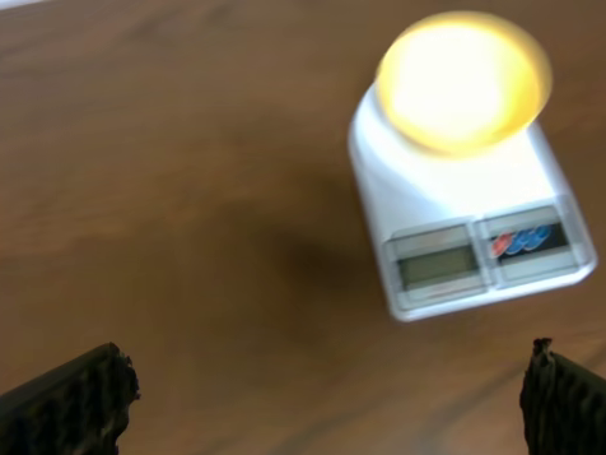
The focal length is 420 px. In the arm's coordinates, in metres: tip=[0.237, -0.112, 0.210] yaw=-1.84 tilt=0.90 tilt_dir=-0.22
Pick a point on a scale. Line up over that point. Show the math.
Scale: at (479, 233)
Going straight down, the gripper lands at: (347, 411)
Error right in the image ≈ 0.103 m
Error up in the image ≈ 0.126 m
Image right, in the arm's axes = (cos(yaw), sin(yaw)) = (cos(-1.84), sin(-1.84)) = (-0.266, -0.964)
Image up, in the arm's axes = (-sin(yaw), cos(yaw)) = (0.964, -0.266)
Move = error right × image right + error up × image up = 0.103 × (-0.266, -0.964) + 0.126 × (0.964, -0.266) = (0.094, -0.133) m
Target = tip + move = (0.237, -0.112) + (0.094, -0.133) = (0.331, -0.245) m
Length of the move = √(0.094² + (-0.133)²) = 0.163 m
Lined up before moving (within 0.02 m)? 0.163 ≥ 0.02, so no
